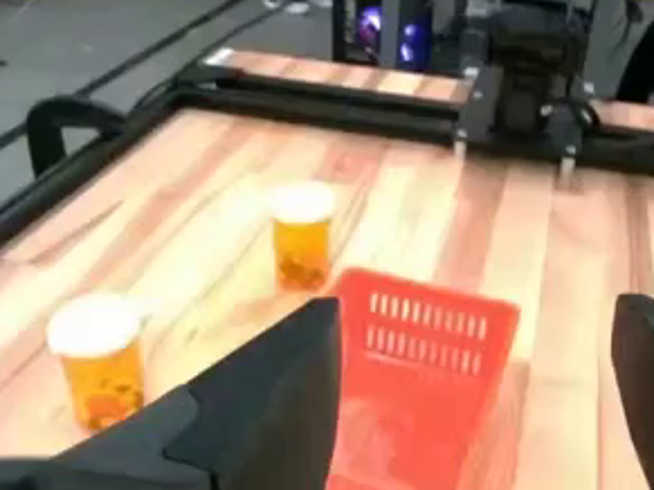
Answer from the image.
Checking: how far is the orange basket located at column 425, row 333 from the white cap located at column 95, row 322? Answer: about 19.2 cm
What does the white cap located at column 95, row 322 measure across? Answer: about 4.7 cm
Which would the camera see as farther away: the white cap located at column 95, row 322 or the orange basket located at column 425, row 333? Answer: the orange basket
